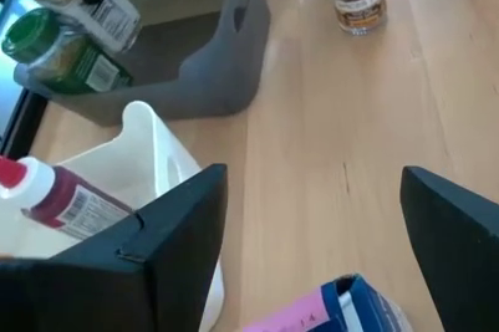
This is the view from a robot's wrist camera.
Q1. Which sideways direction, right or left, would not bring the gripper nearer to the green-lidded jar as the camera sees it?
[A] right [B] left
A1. [A]

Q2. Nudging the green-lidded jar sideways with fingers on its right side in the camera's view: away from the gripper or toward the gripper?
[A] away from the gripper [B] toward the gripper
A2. [A]

